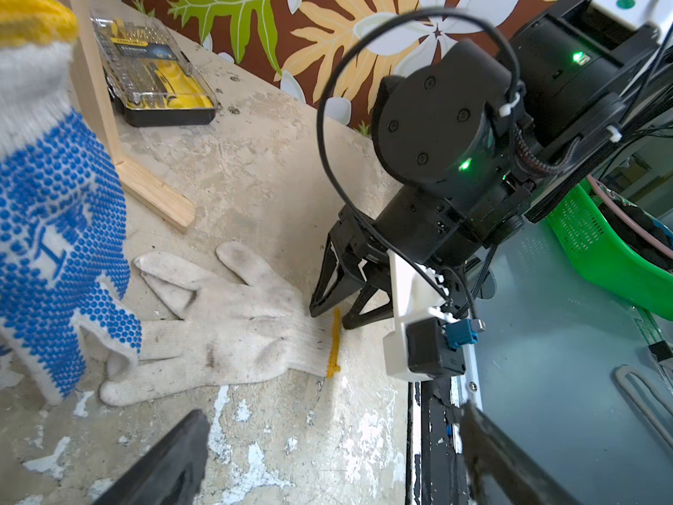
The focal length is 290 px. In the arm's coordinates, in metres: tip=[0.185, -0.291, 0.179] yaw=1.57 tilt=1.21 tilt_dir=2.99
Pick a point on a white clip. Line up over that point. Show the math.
White clip: pixel (505, 108)
Going straight down, the gripper lands at: (254, 485)
Error right in the picture ~ 0.075 m
Error up in the picture ~ 0.138 m
Picture right, in the arm's axes = (cos(yaw), sin(yaw)) = (cos(1.57), sin(1.57)) = (0.001, 1.000)
Picture up, in the arm's axes = (-sin(yaw), cos(yaw)) = (-1.000, 0.001)
Move = error right * picture right + error up * picture up = 0.075 * (0.001, 1.000) + 0.138 * (-1.000, 0.001) = (-0.138, 0.075) m
New position = tip + move = (0.185, -0.291) + (-0.138, 0.075) = (0.047, -0.216) m
Distance to move = sqrt((-0.138)**2 + 0.075**2) = 0.157 m
Lined up to begin with (within 0.02 m)? 0.157 >= 0.02, so no
